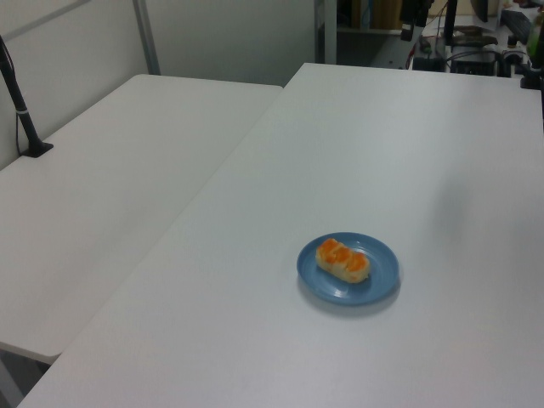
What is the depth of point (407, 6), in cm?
100.0
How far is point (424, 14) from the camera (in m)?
1.10
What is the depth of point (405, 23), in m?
1.03
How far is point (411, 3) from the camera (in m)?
0.99
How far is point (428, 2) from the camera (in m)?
1.07
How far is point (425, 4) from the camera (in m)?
1.09
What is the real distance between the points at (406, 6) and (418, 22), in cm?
13.3
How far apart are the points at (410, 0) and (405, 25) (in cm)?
5.5
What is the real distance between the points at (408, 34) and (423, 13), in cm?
10.1
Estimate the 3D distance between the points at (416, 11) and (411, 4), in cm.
3.3
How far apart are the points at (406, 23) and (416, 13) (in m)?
0.03
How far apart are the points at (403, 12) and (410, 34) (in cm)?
5.5
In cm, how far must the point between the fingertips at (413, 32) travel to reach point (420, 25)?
4.3
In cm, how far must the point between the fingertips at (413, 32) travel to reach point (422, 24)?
4.4
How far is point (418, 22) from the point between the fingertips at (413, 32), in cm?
4.4
